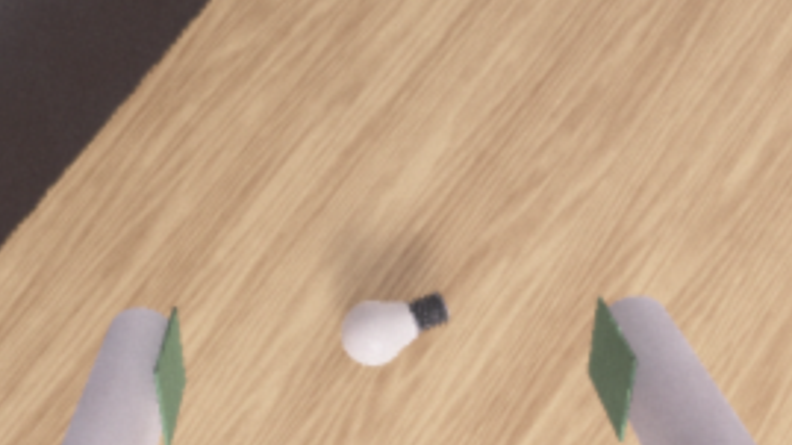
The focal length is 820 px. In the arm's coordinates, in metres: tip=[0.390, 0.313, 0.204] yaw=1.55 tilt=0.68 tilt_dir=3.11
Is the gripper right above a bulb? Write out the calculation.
Bulb: at (390, 325)
Where the gripper would land if lowered vertically: (358, 366)
Error right in the picture ≈ 0.011 m
Error up in the picture ≈ 0.014 m
Picture right, in the arm's axes = (cos(yaw), sin(yaw)) = (cos(1.55), sin(1.55)) = (0.021, 1.000)
Picture up, in the arm's axes = (-sin(yaw), cos(yaw)) = (-1.000, 0.021)
Move = error right × picture right + error up × picture up = 0.011 × (0.021, 1.000) + 0.014 × (-1.000, 0.021) = (-0.014, 0.011) m
New position = tip + move = (0.390, 0.313) + (-0.014, 0.011) = (0.376, 0.324) m
Length of the move = √((-0.014)² + 0.011²) = 0.018 m
Lined up (within 0.02 m)? 0.018 < 0.02, so yes
